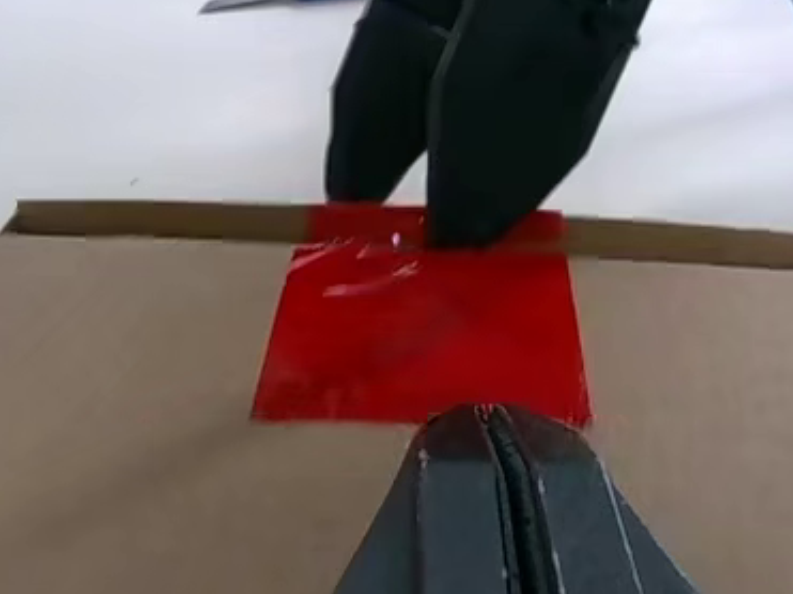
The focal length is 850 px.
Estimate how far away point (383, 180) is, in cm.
18.0
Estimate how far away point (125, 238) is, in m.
0.141
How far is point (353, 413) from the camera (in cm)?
11.4
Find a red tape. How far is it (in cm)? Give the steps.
Position in the image: (392, 332)
Opposite edges: (276, 312), (575, 318)
Apparent size = sqrt((575 - 276)^2 + (318 - 312)^2) = 299 px
True size ≈ 4.5 cm
Depth = focal length * true size / apparent size = 850 * 4.5 / 299 = 12.8 cm
